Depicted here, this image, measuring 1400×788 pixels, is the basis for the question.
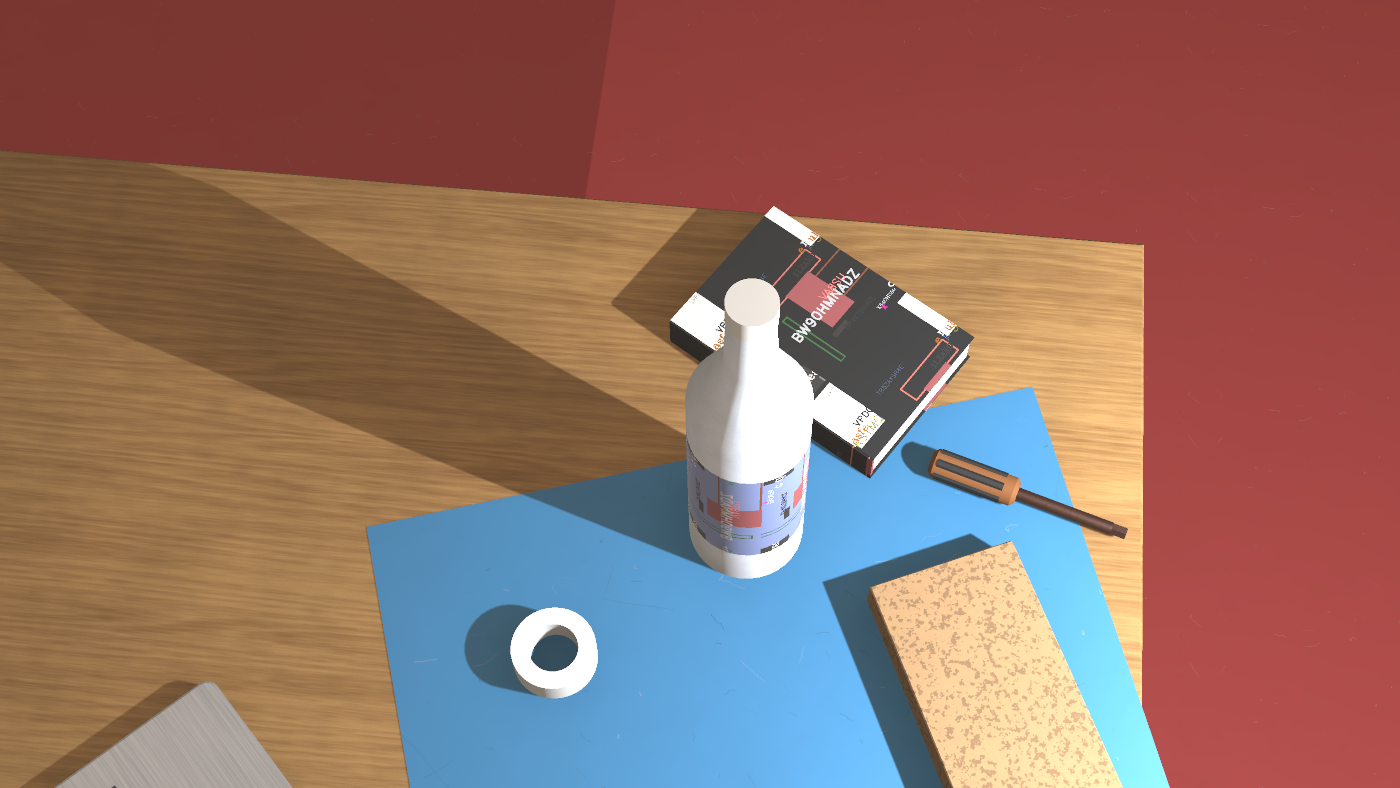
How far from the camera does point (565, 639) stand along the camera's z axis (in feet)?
4.37

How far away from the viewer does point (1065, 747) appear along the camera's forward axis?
126.8 cm

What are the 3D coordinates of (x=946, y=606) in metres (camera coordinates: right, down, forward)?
(0.158, 0.136, 1.311)

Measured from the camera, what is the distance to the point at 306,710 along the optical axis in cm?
131.1

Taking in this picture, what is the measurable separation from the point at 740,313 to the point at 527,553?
332 mm

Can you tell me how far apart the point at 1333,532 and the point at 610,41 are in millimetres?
1059

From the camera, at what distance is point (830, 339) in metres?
1.40

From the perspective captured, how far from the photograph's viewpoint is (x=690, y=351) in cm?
142.2

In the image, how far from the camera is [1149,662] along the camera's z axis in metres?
2.19

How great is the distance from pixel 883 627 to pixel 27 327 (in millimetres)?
638

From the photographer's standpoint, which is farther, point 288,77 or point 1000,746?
point 288,77

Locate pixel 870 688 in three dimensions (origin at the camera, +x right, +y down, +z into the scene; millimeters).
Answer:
(110, 190, 1314)

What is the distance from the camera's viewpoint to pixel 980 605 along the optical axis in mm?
1311

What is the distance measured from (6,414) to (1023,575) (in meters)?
0.70

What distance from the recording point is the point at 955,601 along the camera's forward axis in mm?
1313

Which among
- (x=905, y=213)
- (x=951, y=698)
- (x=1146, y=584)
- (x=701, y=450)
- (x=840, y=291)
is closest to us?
(x=701, y=450)

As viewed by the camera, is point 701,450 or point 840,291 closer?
point 701,450

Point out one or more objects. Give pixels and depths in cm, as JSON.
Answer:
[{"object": "book", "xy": [836, 337], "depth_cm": 139.9}, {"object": "screwdriver", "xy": [1007, 489], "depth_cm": 135.6}]
